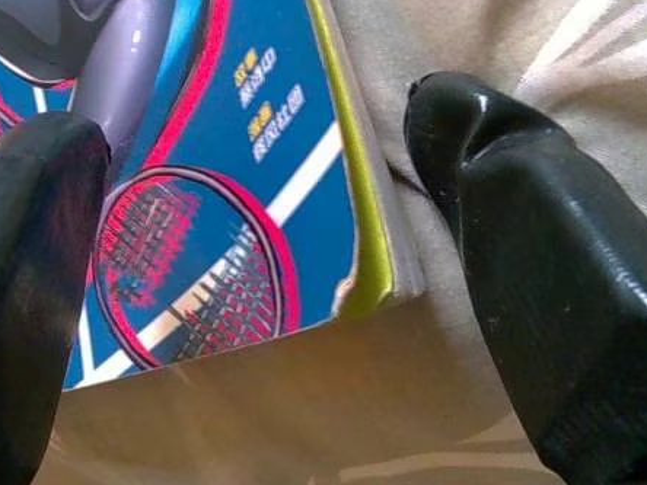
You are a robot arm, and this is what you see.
1. Distance of the surface at (x=420, y=259) from the lens? A rough figure will do.
0.11 meters.
2. Of the surface at (x=430, y=171) and the surface at (x=359, y=69), is the latter farther from the camera?
Yes.
3. What distance separates the surface at (x=295, y=313) from the camera? A rough figure will do.
0.10 meters.
4. Nearer to camera: the surface at (x=513, y=60), or the surface at (x=535, y=325)?
The surface at (x=535, y=325).
